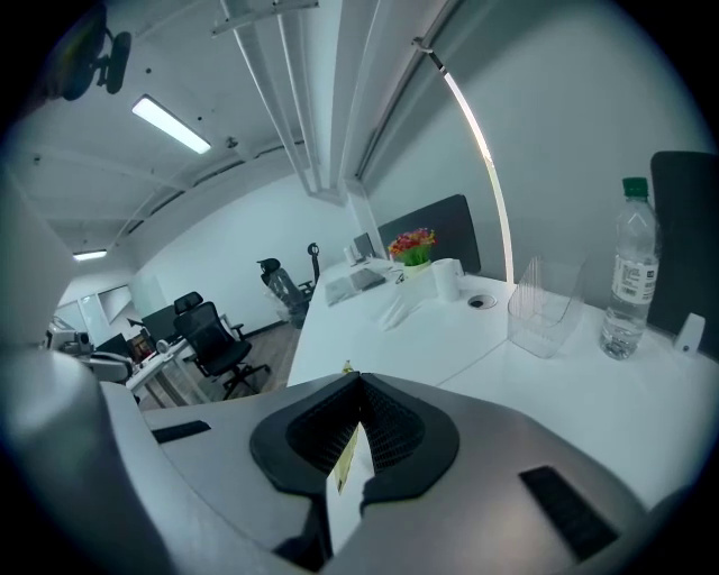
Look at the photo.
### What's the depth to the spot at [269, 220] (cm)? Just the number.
269.9

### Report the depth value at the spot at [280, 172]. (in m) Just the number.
2.576

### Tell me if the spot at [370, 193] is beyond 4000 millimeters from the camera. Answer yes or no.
No

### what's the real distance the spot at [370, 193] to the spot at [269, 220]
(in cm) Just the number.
189.8

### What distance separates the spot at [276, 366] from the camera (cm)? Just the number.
179.8

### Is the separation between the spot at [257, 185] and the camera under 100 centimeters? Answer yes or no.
No

